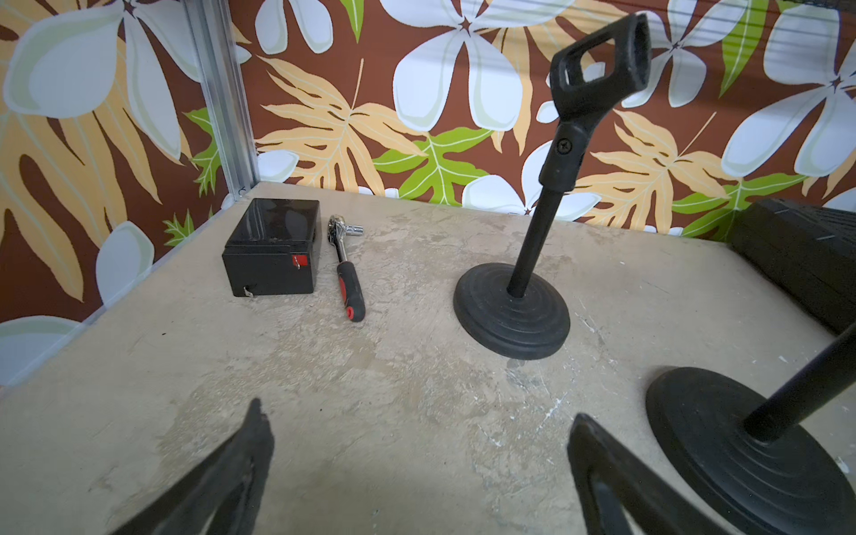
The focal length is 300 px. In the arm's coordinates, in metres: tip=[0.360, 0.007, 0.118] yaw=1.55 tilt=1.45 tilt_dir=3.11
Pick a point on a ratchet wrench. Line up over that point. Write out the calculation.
Ratchet wrench: pixel (346, 273)
Where the gripper would land: below the picture
Error right in the picture ≈ -0.068 m
Error up in the picture ≈ 0.187 m
Picture right, in the arm's axes = (cos(yaw), sin(yaw)) = (cos(1.55), sin(1.55)) = (0.021, 1.000)
Picture up, in the arm's axes = (-sin(yaw), cos(yaw)) = (-1.000, 0.021)
Move = error right × picture right + error up × picture up = -0.068 × (0.021, 1.000) + 0.187 × (-1.000, 0.021) = (-0.188, -0.064) m
New position = tip + move = (0.360, 0.007) + (-0.188, -0.064) = (0.172, -0.057) m
Distance to move = √((-0.188)² + (-0.064)²) = 0.199 m
Already lined up (within 0.02 m)? 0.199 ≥ 0.02, so no
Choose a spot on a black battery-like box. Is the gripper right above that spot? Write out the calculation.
Black battery-like box: pixel (273, 250)
Where the gripper would land: below the picture
Error right in the picture ≈ -0.127 m
Error up in the picture ≈ 0.171 m
Picture right, in the arm's axes = (cos(yaw), sin(yaw)) = (cos(1.55), sin(1.55)) = (0.021, 1.000)
Picture up, in the arm's axes = (-sin(yaw), cos(yaw)) = (-1.000, 0.021)
Move = error right × picture right + error up × picture up = -0.127 × (0.021, 1.000) + 0.171 × (-1.000, 0.021) = (-0.174, -0.123) m
New position = tip + move = (0.360, 0.007) + (-0.174, -0.123) = (0.186, -0.116) m
Distance to move = √((-0.174)² + (-0.123)²) = 0.213 m
Lined up (within 0.02 m)? 0.213 ≥ 0.02, so no
